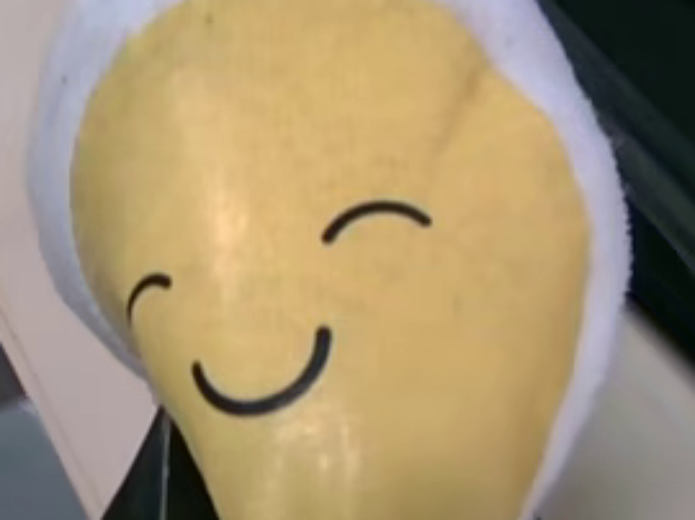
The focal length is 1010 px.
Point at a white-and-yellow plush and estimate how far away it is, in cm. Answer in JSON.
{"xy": [325, 189], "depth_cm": 6.1}
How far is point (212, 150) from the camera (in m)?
0.06
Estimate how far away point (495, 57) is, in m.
0.07
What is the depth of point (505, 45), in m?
0.07
